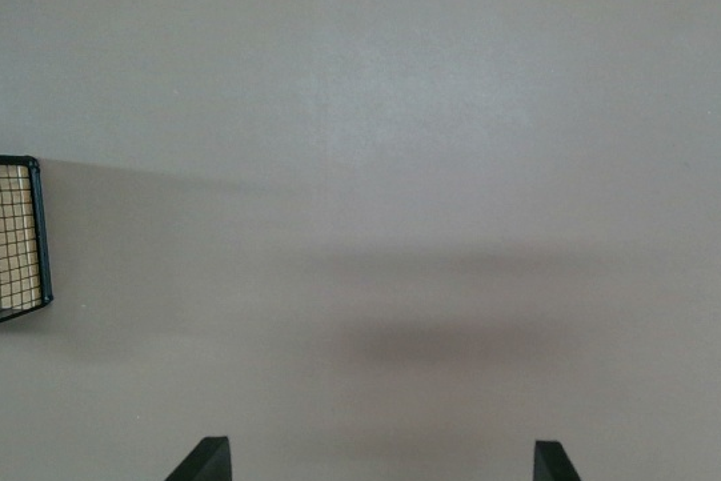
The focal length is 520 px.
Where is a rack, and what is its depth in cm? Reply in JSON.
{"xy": [19, 236], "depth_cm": 52.2}
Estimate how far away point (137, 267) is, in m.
0.553
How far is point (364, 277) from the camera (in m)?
0.553
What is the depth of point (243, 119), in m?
0.524
